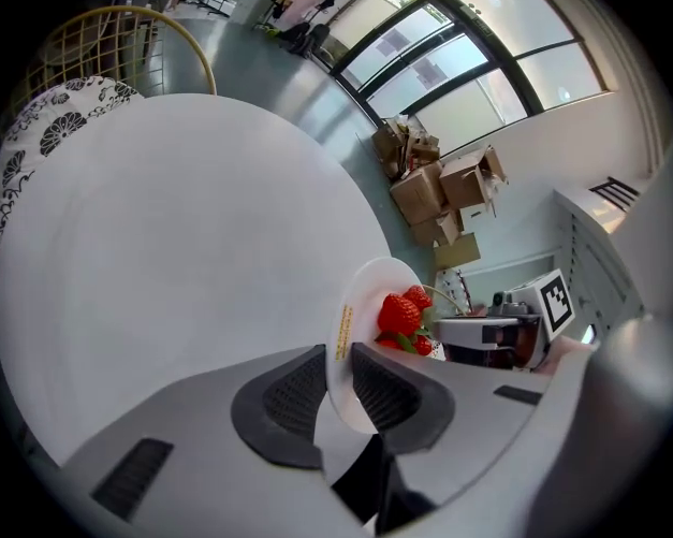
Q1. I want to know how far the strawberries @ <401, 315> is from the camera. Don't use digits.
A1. fourteen centimetres

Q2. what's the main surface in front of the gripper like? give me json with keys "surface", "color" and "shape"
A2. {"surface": "table", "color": "white", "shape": "round"}

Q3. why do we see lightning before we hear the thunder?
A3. light travels much faster than sound, so the flash reaches us first.

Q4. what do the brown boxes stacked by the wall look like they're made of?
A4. cardboard

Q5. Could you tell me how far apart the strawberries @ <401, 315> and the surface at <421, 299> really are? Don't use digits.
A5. three centimetres

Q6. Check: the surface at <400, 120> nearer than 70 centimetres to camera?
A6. no

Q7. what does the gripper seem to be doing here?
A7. gripping a white plate or dish

